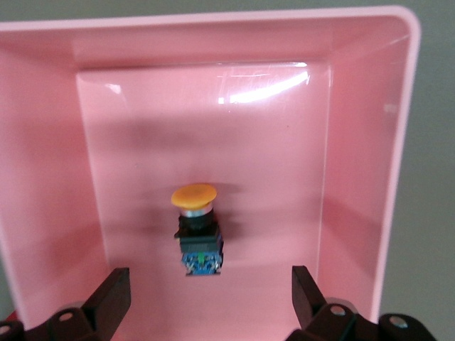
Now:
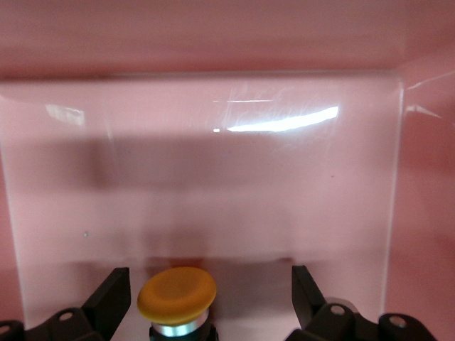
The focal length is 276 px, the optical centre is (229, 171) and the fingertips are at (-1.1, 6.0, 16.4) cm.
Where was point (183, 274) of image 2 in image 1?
[197, 186]
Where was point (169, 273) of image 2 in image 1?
[188, 189]
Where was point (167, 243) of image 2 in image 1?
[187, 172]
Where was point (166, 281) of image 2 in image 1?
[187, 189]
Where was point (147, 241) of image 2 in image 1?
[174, 172]
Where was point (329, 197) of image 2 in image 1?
[286, 140]
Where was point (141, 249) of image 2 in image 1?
[171, 176]
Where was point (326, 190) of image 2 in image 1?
[284, 135]
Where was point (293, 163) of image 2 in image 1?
[263, 119]
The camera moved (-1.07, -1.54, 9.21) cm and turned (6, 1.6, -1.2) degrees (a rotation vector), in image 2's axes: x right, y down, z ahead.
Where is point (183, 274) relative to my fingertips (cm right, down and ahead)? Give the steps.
In image 1: (197, 186)
Lens distortion: small
With the camera's turn undone = (197, 186) rotated by (-6, -1.6, 1.2) degrees = (188, 215)
Disparity in y = 215 − 274 = -59 px
Pixels from centre = 215 − 171 = 44 px
Depth = (focal length × move down − pixels from centre × move ahead) ÷ disparity = (276 × (-1.54) − 44 × 9.21) ÷ (-59) = (-425.04 − 405.24) ÷ (-59) = -830.28 ÷ (-59) = 14.1 cm
Right of the camera = (x − centre x) × depth ÷ focal length = (183 − 229) × 14.1 ÷ 276 = -2.4 cm
Down from the camera = (y − centre y) × depth ÷ focal length = (274 − 171) × 14.1 ÷ 276 = 5.3 cm
Offset = (right, down, depth) − fingertips = (-2.4, 5.3, 14.1) − (-1.1, 6.0, 16.4) = (-1.3, -0.7, -2.3) cm
Between the fingers? yes
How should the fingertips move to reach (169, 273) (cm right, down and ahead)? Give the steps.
In image 1: (188, 189)
Lens distortion: small
With the camera's turn undone = (188, 189) rotated by (-6, -1.6, 1.2) degrees = (179, 218)
Disparity in y = 218 − 273 = -55 px
Pixels from centre = 218 − 171 = 47 px
Depth = (focal length × move down − pixels from centre × move ahead) ÷ disparity = (276 × (-1.54) − 47 × 9.21) ÷ (-55) = (-425.04 − 432.87) ÷ (-55) = -857.91 ÷ (-55) = 15.6 cm
Right of the camera = (x − centre x) × depth ÷ focal length = (169 − 229) × 15.6 ÷ 276 = -3.4 cm
Down from the camera = (y − centre y) × depth ÷ focal length = (273 − 171) × 15.6 ÷ 276 = 5.8 cm
Offset = (right, down, depth) − fingertips = (-3.4, 5.8, 15.6) − (-1.1, 6.0, 16.4) = (-2.3, -0.2, -0.8) cm
Between the fingers? maybe
